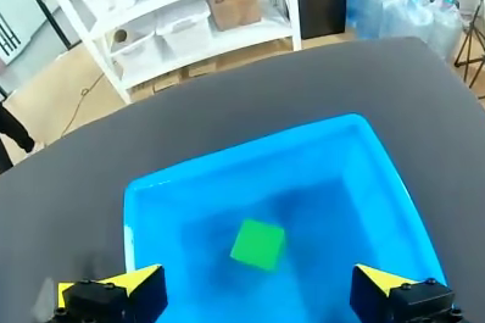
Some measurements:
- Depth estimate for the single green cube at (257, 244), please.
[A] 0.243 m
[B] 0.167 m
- B
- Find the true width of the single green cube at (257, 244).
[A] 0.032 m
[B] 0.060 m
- A
